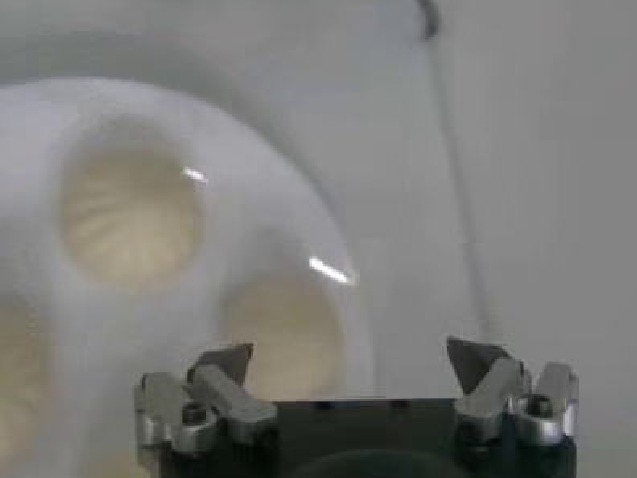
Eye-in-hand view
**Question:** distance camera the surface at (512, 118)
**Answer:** about 487 mm

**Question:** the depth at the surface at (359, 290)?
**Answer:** about 395 mm

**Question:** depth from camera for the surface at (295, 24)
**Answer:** about 448 mm

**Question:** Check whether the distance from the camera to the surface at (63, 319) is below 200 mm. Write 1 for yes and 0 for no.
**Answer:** 0

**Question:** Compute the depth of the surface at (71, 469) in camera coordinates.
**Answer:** about 279 mm

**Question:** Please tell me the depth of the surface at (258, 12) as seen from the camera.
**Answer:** about 428 mm

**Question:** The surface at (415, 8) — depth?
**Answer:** about 545 mm

